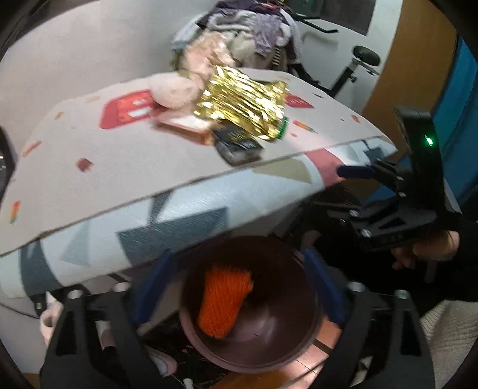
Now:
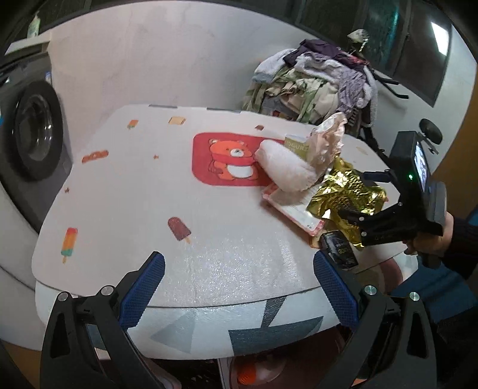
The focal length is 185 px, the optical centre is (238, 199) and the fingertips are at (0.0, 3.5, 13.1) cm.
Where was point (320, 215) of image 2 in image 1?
[209, 117]
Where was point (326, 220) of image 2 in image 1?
[218, 120]
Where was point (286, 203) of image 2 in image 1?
[176, 118]
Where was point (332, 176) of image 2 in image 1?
[213, 81]
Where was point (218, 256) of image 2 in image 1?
[113, 173]
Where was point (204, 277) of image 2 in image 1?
[99, 192]
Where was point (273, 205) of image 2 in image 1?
[163, 122]
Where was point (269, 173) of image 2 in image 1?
[156, 100]
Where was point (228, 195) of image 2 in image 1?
[126, 130]
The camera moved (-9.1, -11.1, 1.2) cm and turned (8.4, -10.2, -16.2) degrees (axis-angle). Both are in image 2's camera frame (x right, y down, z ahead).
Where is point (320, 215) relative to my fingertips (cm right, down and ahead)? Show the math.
Match in image 1: (209, 117)
Lens distortion: too large to triangulate
Depth ~ 26.6 cm
Right of the camera ~ 12.8 cm
Down from the camera ~ 2.6 cm
Offset = (right, down, depth) - fingertips = (12.8, 2.6, 26.6) - (0.0, 3.5, 13.1) = (12.8, -0.9, 13.5) cm
Is that point where the fingertips would close? no
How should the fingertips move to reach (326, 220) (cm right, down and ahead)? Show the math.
Match in image 1: (218, 120)
Lens distortion: too large to triangulate
Depth ~ 27.3 cm
Right of the camera ~ 14.3 cm
Down from the camera ~ 3.4 cm
Offset = (right, down, depth) - fingertips = (14.3, 3.4, 27.3) - (0.0, 3.5, 13.1) = (14.3, -0.1, 14.2) cm
Is that point where the fingertips would close? no
